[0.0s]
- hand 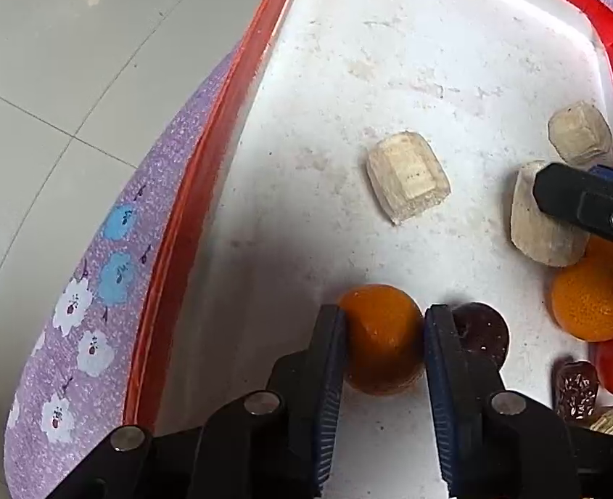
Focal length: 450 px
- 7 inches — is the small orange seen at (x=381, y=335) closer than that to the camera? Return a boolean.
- True
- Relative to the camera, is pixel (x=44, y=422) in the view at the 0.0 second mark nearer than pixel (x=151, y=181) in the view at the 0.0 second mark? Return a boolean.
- True
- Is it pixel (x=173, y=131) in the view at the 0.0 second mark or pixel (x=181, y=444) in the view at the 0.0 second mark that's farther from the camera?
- Pixel (x=173, y=131) in the view at the 0.0 second mark
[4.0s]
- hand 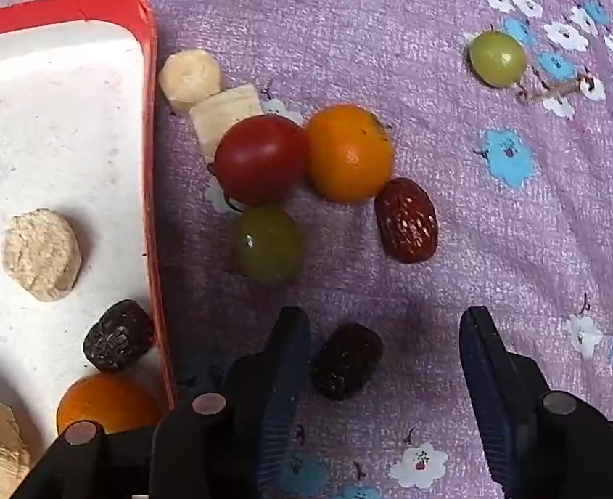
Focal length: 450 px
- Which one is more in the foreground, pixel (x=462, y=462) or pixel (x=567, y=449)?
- Pixel (x=567, y=449)
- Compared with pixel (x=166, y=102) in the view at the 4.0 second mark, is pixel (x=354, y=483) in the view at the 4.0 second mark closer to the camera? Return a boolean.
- True
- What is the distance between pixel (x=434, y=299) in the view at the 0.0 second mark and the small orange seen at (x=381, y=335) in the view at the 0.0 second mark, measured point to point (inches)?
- 2 inches
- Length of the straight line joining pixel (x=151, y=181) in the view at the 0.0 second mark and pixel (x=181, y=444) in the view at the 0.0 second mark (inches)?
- 5 inches
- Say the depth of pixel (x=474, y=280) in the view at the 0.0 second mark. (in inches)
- 7 inches
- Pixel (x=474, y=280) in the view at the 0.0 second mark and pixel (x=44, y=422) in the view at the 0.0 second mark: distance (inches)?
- 7 inches
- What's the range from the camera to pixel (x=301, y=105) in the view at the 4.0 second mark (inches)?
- 7 inches
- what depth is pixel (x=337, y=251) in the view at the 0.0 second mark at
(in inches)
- 6 inches
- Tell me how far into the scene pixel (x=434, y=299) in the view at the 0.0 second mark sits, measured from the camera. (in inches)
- 6 inches
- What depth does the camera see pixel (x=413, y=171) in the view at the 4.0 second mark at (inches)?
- 7 inches
